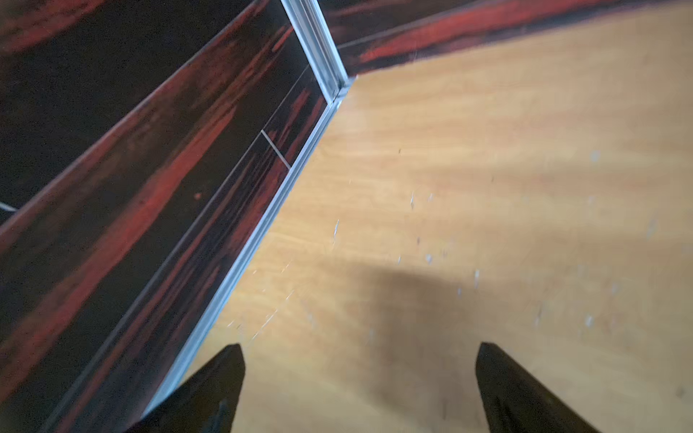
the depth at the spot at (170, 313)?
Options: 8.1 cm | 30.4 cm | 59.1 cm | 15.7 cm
30.4 cm
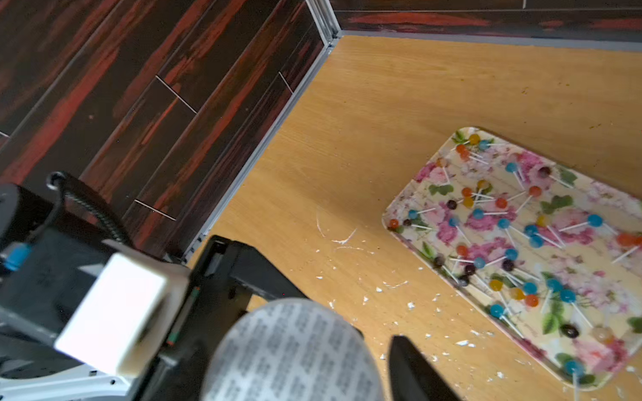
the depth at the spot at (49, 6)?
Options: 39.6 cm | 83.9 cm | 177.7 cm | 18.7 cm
39.6 cm
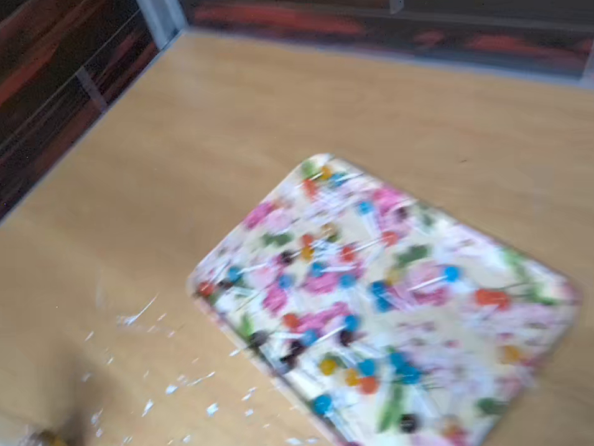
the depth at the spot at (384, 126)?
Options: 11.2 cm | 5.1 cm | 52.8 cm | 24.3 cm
52.8 cm
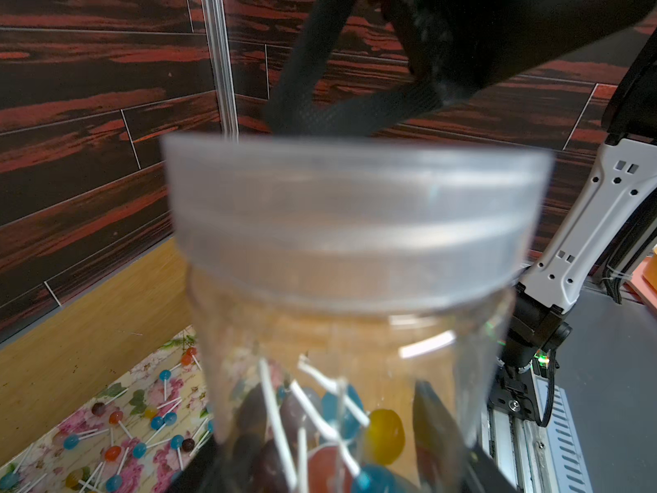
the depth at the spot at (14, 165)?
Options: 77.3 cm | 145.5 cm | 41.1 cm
41.1 cm
